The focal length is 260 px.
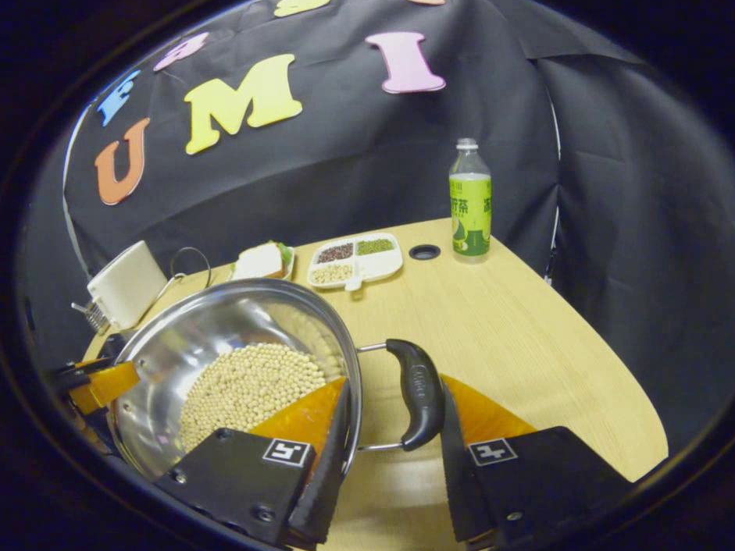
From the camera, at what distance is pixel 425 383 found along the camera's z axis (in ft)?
0.36

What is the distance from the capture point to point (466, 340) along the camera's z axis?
9.45 inches

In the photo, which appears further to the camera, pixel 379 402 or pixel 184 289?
pixel 184 289

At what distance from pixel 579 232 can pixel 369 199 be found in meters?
0.63

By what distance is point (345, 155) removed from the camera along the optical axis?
22.72 inches

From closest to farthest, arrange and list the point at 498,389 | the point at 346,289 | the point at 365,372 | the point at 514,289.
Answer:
1. the point at 498,389
2. the point at 365,372
3. the point at 514,289
4. the point at 346,289

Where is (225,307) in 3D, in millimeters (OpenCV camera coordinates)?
(-151, 36, 234)

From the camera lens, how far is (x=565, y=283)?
66.9 cm

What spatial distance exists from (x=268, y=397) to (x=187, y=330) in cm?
13.1

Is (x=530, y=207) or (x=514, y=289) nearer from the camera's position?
(x=514, y=289)

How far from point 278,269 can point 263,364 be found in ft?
0.80

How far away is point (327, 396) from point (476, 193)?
31.8 cm

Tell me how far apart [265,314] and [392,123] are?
58.9 centimetres

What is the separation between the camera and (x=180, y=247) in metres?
0.65

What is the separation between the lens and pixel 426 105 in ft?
1.63

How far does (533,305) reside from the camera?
0.25m

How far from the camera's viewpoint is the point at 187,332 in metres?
0.22

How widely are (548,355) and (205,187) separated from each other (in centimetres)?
83.1

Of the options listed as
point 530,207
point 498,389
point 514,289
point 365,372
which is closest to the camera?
point 498,389

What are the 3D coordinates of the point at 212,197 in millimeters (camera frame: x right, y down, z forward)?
(-446, -253, 584)

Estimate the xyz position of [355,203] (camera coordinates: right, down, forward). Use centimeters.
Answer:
(-3.6, -21.8, 64.8)

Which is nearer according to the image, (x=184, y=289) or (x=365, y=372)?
(x=365, y=372)

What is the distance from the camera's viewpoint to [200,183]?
55.5cm
